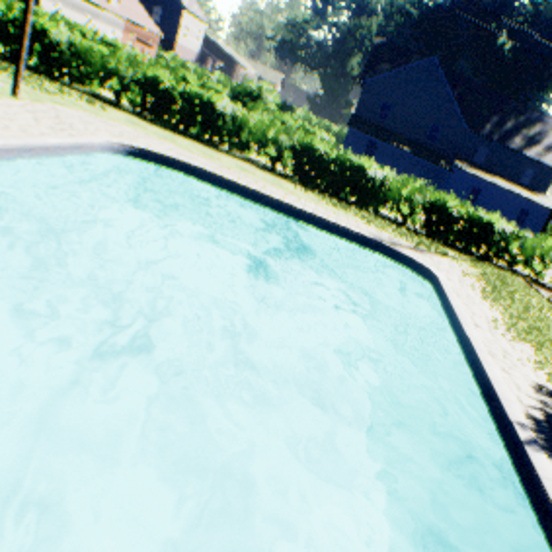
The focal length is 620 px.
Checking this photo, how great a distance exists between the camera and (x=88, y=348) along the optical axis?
12.3 meters

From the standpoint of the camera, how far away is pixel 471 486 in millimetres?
9052

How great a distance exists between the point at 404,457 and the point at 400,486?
143 cm

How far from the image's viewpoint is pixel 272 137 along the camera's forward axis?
2799 centimetres

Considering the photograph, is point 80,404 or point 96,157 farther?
point 96,157

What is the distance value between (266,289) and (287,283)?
2.44 feet

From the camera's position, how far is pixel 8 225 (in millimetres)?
15031

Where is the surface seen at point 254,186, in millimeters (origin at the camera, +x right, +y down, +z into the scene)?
(-522, -2719, 21765)

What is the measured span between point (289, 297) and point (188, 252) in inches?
138

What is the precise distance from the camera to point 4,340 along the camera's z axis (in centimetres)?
1145

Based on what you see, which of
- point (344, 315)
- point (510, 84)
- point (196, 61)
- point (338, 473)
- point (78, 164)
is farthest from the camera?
point (196, 61)

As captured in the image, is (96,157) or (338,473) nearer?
(338,473)

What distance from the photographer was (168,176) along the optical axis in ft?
68.5

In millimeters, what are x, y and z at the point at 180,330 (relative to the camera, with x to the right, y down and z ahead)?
(-2117, 1346, 15043)

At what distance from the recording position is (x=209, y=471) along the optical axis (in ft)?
30.0

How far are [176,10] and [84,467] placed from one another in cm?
7595

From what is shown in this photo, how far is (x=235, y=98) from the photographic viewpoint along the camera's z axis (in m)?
44.8

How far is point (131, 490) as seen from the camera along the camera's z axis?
8092 millimetres

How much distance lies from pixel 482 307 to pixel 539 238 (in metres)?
12.4

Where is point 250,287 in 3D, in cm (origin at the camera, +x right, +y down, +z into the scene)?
(-72, 50, 2151)

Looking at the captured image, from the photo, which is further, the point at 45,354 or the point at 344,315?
the point at 344,315

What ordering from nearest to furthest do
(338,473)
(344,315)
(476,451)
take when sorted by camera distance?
(476,451)
(338,473)
(344,315)

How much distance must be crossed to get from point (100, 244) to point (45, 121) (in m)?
3.60
